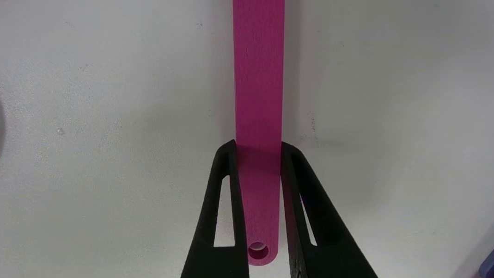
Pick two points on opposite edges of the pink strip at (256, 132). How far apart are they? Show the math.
Actual size ≈ 1.6 cm
Endpoints: (236, 132), (281, 132)
Apparent size = 281 - 236 = 45 px
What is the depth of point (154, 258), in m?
0.14
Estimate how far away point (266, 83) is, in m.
0.10
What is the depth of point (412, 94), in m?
0.12
